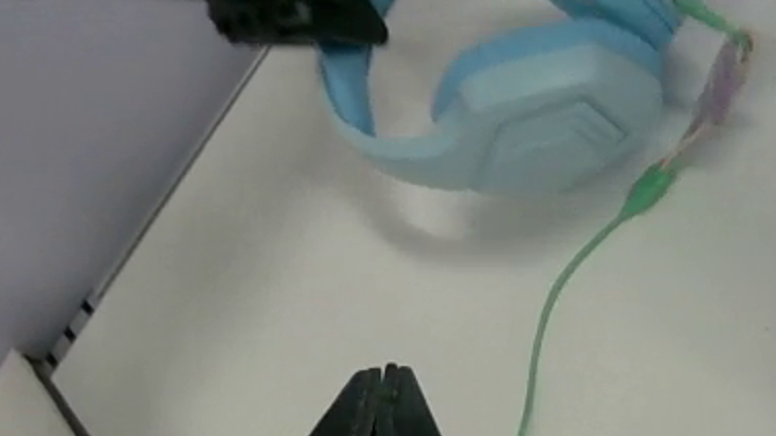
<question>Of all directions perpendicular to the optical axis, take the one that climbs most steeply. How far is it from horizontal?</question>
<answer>47 deg.</answer>
